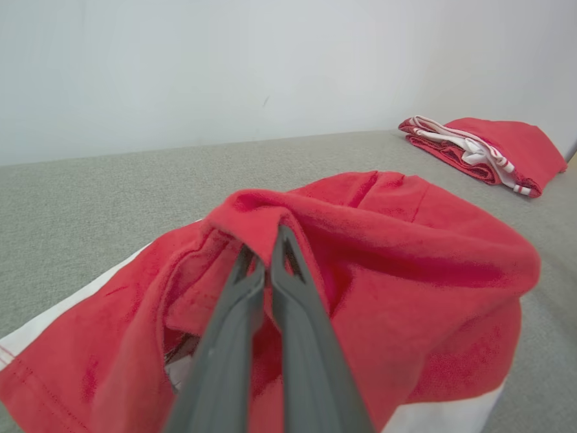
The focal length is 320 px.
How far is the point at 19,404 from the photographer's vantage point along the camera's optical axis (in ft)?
0.456

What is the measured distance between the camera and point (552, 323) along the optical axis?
0.876 ft

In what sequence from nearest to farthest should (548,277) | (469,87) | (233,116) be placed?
(548,277) → (233,116) → (469,87)

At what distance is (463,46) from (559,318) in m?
0.618

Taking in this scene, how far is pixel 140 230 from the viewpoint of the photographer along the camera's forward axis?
242mm

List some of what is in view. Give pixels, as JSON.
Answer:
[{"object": "folded red garment", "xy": [503, 142]}]

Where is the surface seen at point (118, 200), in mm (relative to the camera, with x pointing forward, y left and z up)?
(267, 152, 14)

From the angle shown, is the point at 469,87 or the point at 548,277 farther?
the point at 469,87

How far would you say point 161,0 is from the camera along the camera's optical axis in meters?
0.381

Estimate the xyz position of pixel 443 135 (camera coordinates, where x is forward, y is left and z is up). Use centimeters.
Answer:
(45.2, -21.4, 11.3)

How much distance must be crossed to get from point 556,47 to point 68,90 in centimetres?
111.6

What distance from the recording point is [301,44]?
0.510 metres

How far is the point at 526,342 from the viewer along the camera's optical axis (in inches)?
9.73

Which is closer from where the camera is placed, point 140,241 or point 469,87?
point 140,241

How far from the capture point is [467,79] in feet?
2.429

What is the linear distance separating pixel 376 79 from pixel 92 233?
0.582 metres

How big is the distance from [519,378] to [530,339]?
40 mm

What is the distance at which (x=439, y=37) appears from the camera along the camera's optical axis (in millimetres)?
632
